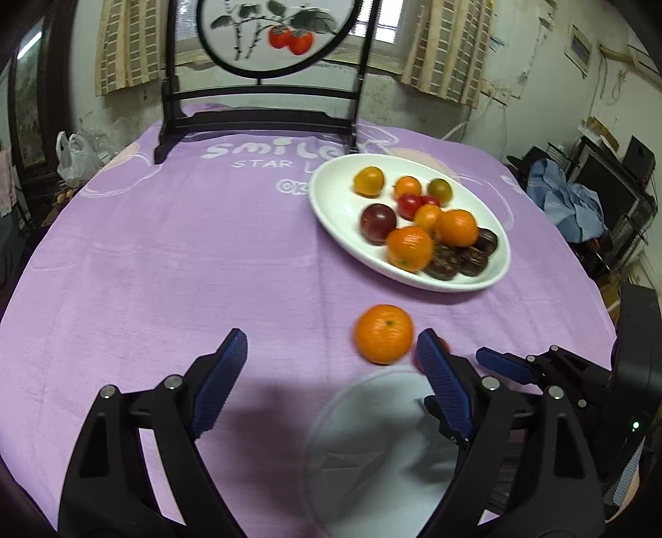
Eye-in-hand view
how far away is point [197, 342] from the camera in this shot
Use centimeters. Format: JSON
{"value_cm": 16.5}
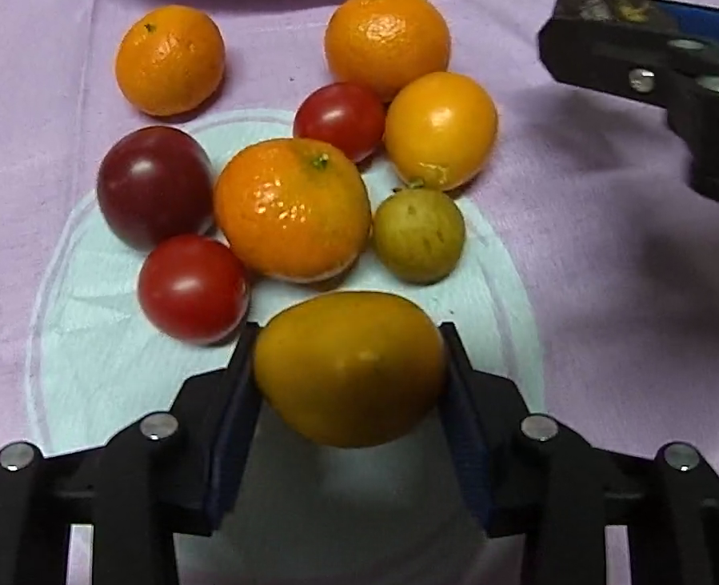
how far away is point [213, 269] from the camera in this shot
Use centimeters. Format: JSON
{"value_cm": 12.0}
